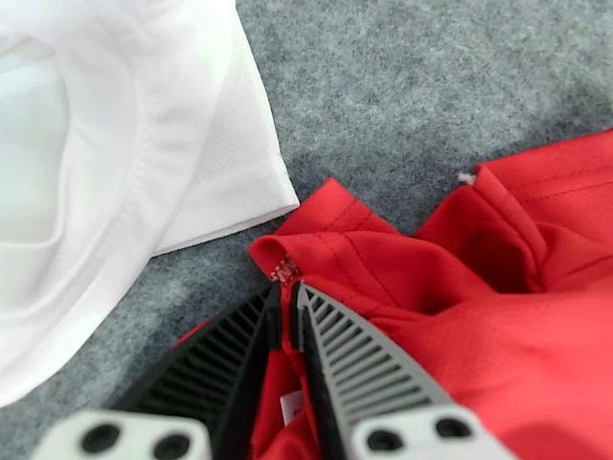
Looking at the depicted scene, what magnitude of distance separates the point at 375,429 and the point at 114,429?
0.142 ft

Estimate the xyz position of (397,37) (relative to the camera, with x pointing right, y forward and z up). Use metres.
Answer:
(0.032, 0.145, 0.062)

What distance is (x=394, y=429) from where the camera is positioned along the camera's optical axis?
73mm

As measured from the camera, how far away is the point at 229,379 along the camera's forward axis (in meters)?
0.091

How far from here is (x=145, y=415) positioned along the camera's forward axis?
0.077 meters

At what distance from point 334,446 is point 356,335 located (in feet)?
0.088

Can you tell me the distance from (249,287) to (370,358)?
0.059 metres

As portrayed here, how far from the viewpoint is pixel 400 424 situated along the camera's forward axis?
0.241 feet

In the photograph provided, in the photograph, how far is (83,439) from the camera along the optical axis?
0.230 feet

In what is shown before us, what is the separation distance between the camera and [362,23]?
0.143 meters

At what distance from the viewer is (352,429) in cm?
7.5

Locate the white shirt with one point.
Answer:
(115, 144)

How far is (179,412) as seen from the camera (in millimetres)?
83

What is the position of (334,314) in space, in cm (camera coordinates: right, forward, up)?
(0.9, 10.7, -2.2)
